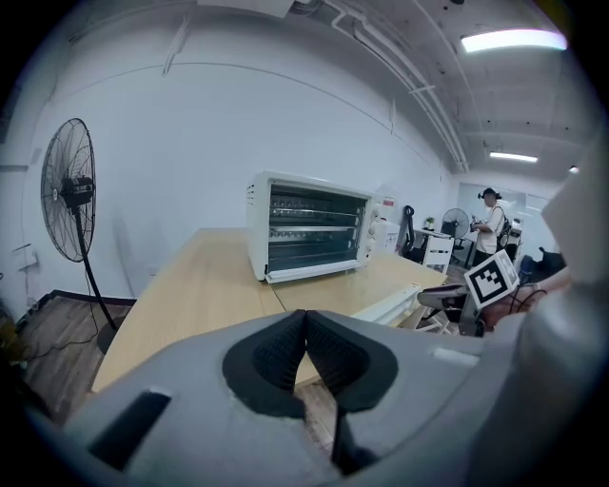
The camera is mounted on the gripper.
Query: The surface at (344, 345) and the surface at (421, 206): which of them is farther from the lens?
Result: the surface at (421, 206)
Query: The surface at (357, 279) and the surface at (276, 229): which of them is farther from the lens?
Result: the surface at (357, 279)
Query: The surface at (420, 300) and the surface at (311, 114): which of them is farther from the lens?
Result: the surface at (311, 114)
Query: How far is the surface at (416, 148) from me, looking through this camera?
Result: roughly 1876 millimetres
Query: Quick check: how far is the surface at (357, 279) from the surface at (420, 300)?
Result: roughly 200 millimetres
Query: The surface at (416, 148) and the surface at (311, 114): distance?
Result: roughly 2083 millimetres
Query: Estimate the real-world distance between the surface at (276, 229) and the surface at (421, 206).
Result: roughly 3098 millimetres
